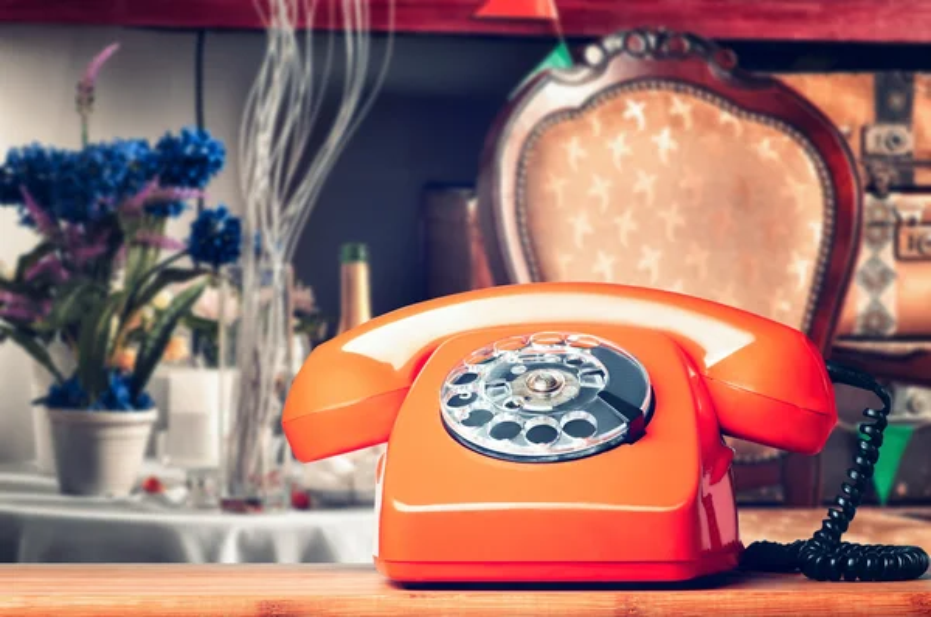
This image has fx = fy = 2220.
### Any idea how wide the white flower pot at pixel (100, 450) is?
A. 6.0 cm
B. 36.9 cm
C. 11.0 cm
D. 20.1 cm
C. 11.0 cm

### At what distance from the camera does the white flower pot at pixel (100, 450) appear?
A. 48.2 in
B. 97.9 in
B. 97.9 in

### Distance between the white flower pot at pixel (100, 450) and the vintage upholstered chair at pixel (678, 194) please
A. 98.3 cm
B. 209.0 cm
A. 98.3 cm

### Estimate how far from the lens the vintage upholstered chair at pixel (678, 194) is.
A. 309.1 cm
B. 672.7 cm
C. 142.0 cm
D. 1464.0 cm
A. 309.1 cm

